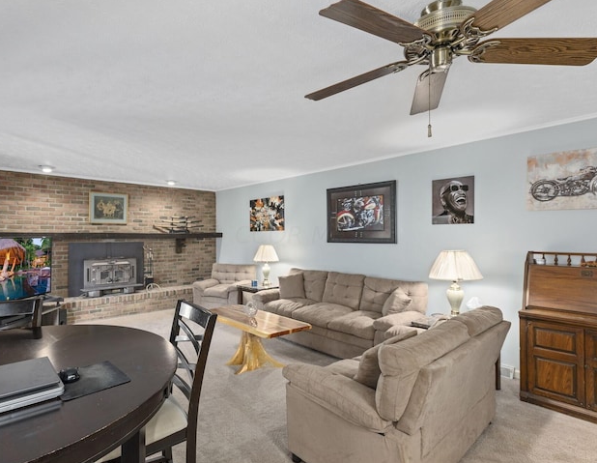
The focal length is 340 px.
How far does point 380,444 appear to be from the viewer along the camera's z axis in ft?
5.35

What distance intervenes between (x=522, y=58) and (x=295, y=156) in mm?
3014

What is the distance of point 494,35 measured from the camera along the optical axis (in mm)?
1828

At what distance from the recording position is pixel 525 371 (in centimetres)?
283

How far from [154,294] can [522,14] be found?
247 inches

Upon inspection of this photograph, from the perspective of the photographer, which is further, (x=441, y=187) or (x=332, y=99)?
(x=441, y=187)

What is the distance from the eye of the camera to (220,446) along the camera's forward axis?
2241 mm

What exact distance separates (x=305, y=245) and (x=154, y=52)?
3960 mm

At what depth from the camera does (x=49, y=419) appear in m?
0.95

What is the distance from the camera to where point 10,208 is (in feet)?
16.6

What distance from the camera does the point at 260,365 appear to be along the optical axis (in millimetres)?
3558

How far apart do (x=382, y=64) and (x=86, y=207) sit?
18.2ft

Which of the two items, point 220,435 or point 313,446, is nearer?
point 313,446

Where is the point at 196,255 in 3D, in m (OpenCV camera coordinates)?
(-2.15, 0.51, 7.23)

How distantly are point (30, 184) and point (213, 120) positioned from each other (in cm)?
406

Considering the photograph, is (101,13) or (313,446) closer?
(101,13)

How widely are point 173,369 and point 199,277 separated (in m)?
6.16

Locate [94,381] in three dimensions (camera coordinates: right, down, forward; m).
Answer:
(-0.70, 0.52, 1.18)

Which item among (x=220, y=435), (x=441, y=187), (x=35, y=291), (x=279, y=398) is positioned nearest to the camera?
(x=220, y=435)

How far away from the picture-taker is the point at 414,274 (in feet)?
13.6

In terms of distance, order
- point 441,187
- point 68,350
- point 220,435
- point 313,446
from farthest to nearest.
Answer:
point 441,187 → point 220,435 → point 313,446 → point 68,350

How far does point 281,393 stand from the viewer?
299cm

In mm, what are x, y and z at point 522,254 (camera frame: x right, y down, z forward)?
(2148, 223, 3310)
